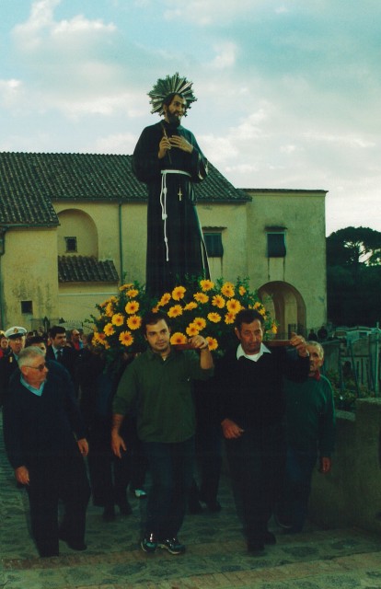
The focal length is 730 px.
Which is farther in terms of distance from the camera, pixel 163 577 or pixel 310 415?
pixel 310 415

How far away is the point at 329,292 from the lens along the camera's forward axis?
63312 mm

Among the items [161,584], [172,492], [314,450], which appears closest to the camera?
[161,584]

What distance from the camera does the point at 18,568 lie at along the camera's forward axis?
5.10 metres

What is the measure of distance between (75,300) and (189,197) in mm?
27194

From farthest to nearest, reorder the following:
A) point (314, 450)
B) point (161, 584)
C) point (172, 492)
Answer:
1. point (314, 450)
2. point (172, 492)
3. point (161, 584)

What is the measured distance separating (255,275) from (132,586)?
36.1 m

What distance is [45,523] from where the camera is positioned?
539 centimetres

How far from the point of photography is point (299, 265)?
41.0 meters

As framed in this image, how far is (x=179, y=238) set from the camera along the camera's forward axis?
802 cm

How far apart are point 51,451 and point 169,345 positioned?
1.18 metres

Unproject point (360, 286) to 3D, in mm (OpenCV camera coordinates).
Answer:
(14035, -647, 60438)

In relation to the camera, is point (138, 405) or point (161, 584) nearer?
point (161, 584)

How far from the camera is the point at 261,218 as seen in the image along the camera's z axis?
40344mm

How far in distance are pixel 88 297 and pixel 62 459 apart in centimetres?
2987

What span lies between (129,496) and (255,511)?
2980 mm

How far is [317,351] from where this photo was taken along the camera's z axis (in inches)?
242

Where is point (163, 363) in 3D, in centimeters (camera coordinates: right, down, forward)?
(-20, 51, 539)

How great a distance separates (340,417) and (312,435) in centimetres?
39

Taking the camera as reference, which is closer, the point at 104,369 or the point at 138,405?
the point at 138,405

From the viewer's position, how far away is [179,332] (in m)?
6.52

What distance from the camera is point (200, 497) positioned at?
24.7 feet

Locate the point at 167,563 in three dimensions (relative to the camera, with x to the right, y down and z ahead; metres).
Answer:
(-0.16, 1.87, 5.08)
